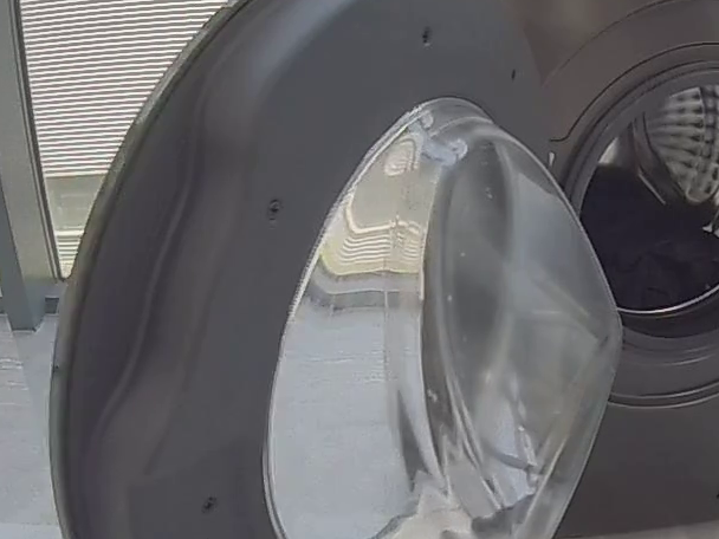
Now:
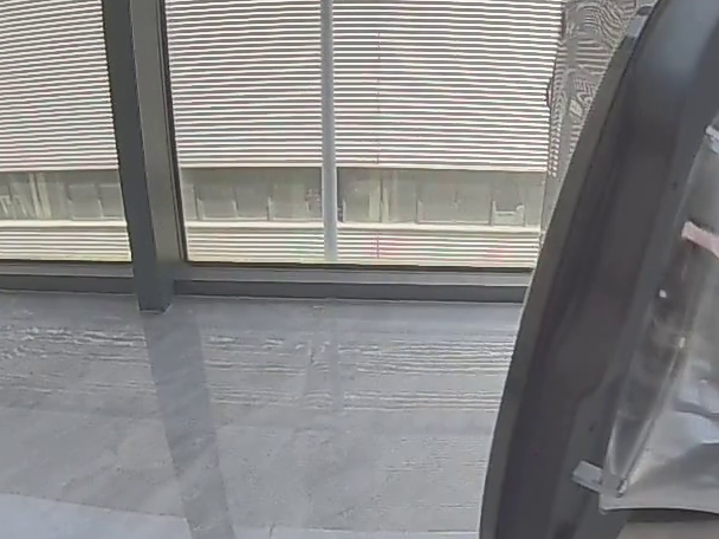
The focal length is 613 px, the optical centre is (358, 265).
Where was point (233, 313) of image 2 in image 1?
hidden
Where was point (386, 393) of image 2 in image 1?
hidden
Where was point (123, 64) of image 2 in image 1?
out of view
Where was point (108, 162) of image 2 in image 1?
out of view
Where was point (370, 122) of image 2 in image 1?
hidden
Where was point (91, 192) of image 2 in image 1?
out of view
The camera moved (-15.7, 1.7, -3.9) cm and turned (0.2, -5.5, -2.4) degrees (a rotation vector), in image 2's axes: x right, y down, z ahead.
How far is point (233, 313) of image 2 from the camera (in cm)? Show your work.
In image 1: hidden, so can't triangulate
Depth ≈ 138.8 cm
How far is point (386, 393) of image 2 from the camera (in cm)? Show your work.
In image 1: hidden, so can't triangulate
Depth ≈ 110.6 cm
